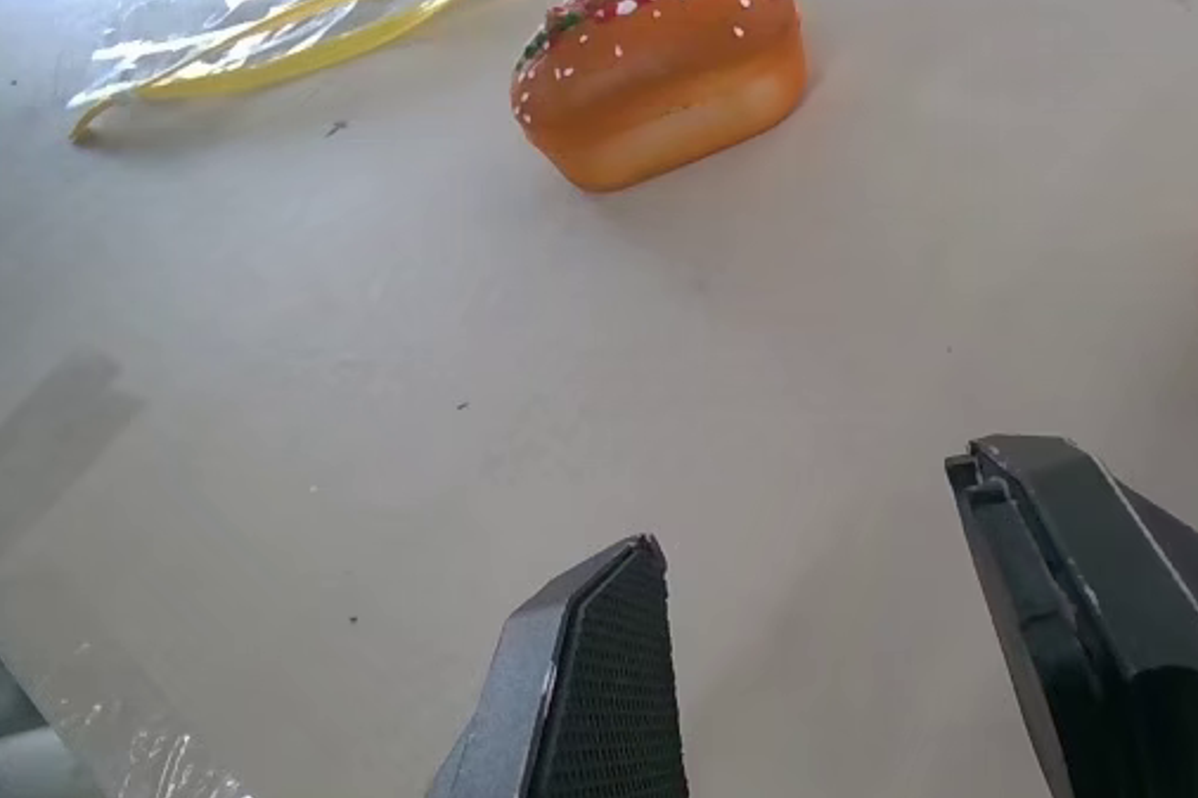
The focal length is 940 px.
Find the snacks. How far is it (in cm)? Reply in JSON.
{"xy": [661, 72], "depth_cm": 21.9}
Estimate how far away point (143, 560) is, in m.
0.21
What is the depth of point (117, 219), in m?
0.31
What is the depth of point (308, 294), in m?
0.25
